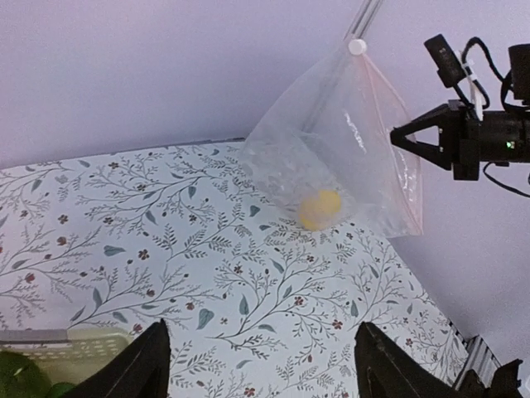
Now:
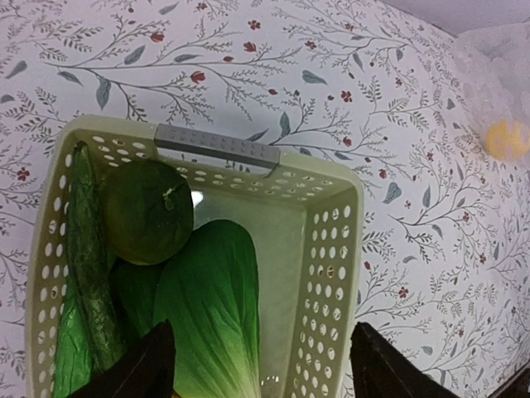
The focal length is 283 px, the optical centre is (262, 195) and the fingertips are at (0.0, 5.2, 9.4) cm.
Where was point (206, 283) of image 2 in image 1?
out of view
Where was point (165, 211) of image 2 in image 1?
[19, 384]
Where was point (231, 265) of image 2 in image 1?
out of view
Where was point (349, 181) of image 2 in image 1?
[121, 334]
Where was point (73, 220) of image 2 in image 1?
out of view
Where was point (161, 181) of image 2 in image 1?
[10, 366]
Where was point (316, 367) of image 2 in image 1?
out of view
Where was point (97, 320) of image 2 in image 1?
out of view
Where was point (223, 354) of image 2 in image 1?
out of view
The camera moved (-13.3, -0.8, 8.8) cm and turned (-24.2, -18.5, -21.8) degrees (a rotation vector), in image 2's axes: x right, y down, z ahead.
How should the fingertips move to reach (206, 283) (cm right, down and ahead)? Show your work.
In image 1: out of view, so can't triangulate
Estimated depth ≈ 18.5 cm
Right of the camera ≈ -3.8 cm
Down from the camera ≈ 6.0 cm
Offset = (right, down, depth) - fingertips = (-3.8, 6.0, 18.5) - (0.0, 5.2, 9.4) = (-3.8, 0.8, 9.1) cm
Would the fingertips close on that exact spot? no
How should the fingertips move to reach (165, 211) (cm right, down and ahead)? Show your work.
In image 1: (19, 384)
Lens distortion: too large to triangulate
Estimated depth ≈ 18.0 cm
Right of the camera ≈ -6.5 cm
Down from the camera ≈ 1.0 cm
Offset = (right, down, depth) - fingertips = (-6.5, 1.0, 18.0) - (0.0, 5.2, 9.4) = (-6.5, -4.2, 8.6) cm
Would the fingertips close on that exact spot? no
